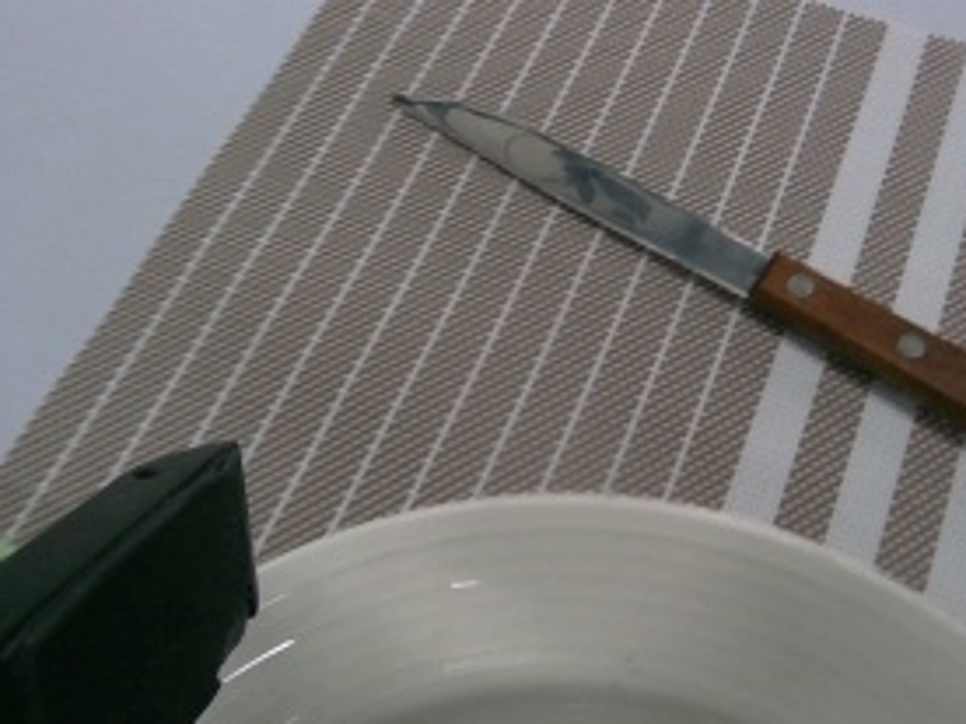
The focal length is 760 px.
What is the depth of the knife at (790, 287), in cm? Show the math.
Actual size ≈ 1.4 cm
Edges: (775, 318), (804, 262)
Size in pixels = √((804 − 775)² + (318 − 262)²) = 63 px
Distance = focal length × actual size / size in pixels = 760 × 1.4 / 63 = 16.9 cm
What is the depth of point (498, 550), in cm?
12.7
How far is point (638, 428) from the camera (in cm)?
17.2
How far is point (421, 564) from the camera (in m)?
0.127
